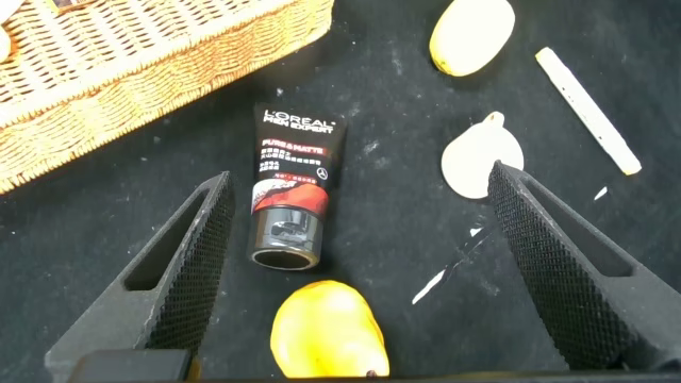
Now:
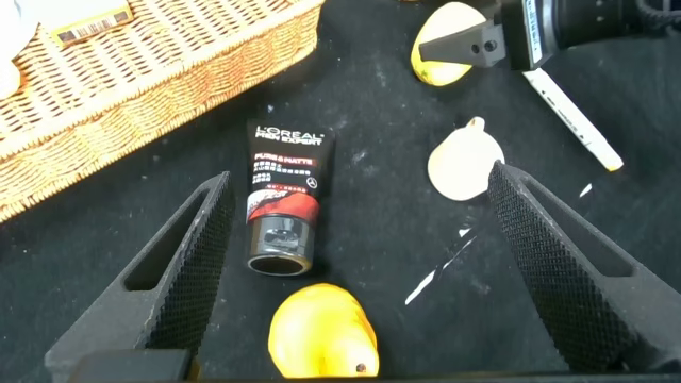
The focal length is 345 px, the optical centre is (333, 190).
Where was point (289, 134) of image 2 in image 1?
[299, 120]
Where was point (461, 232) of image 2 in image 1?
[472, 231]
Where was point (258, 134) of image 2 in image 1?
[266, 119]
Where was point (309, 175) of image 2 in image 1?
[319, 164]
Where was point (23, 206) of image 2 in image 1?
[12, 185]
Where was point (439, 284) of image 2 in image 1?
[448, 284]
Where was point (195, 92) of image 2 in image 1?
[200, 70]
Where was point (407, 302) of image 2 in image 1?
[414, 302]
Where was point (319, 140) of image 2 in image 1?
[330, 129]
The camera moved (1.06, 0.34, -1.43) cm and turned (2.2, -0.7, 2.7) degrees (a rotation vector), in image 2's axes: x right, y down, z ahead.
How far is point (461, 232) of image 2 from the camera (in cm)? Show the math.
Same point in image 1: (472, 231)
Lens distortion: small
Corrected for the turn = (472, 231) rotated by (-2.2, 0.7, -2.7) degrees = (480, 238)
Shift in x = 480 − 461 = 19 px
Pixels from centre = 480 − 333 = 147 px
Depth = (focal length × move right − pixels from centre × move ahead) / shift = (345 × 1.06 − 147 × (-1.43)) / 19 = (365.7 − (-210.21)) / 19 = 575.91 / 19 = 30.3 cm
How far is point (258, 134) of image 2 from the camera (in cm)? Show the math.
Same point in image 1: (266, 119)
Lens distortion: small
Corrected for the turn = (266, 119) rotated by (-2.2, 0.7, -2.7) degrees = (268, 136)
Shift in x = 268 − 258 = 10 px
Pixels from centre = 268 − 333 = -65 px
Depth = (focal length × move right − pixels from centre × move ahead) / shift = (345 × 1.06 − (-65) × (-1.43)) / 10 = (365.7 − 92.95) / 10 = 272.75 / 10 = 27.3 cm
